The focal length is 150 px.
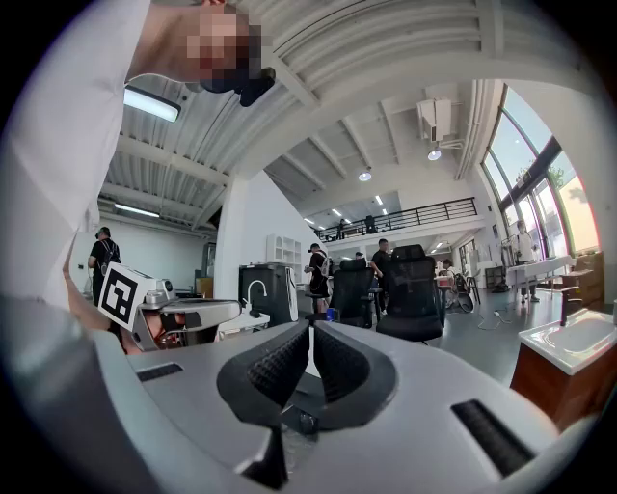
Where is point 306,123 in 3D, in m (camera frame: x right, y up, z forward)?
(-0.056, 1.325, 1.254)

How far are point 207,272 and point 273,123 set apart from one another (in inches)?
124.94

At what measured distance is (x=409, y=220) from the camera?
5.46 m

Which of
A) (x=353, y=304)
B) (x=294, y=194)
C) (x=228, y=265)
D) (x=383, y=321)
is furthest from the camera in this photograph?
(x=294, y=194)

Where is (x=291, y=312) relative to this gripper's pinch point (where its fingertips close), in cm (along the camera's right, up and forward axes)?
(-27.1, -81.9, 183.7)

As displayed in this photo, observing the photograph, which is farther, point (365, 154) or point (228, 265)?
point (365, 154)

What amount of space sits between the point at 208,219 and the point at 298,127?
3.26 m

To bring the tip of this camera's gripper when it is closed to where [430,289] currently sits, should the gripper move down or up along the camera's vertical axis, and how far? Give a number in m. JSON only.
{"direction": "down", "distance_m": 0.331}

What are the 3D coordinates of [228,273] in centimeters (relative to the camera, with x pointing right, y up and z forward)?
(-107.9, -30.5, 172.5)

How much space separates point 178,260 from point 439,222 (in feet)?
30.80

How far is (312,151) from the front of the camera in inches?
215.83

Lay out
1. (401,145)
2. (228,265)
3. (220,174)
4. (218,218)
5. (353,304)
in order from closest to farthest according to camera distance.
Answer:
1. (353,304)
2. (228,265)
3. (220,174)
4. (218,218)
5. (401,145)

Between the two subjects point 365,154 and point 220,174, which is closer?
point 220,174

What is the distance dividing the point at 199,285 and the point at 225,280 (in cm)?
121.2

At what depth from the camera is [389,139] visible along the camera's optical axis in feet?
15.14

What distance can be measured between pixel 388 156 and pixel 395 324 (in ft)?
23.45

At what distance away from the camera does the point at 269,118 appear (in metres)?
1.32

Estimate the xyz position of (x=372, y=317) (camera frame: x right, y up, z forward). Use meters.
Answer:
(0.580, -0.645, 1.255)

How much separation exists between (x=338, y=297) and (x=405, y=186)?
6469 mm

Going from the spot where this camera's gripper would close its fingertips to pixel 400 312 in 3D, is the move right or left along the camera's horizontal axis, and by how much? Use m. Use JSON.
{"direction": "right", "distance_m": 0.899}

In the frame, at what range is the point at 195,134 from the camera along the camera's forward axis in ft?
4.36

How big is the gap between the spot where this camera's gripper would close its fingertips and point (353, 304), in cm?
162.3

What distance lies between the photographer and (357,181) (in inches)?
268.22

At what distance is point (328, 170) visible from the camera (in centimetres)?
653.0

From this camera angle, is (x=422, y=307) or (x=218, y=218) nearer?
(x=422, y=307)

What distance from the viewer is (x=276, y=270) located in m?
1.82

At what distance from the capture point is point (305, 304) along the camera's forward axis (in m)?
3.57
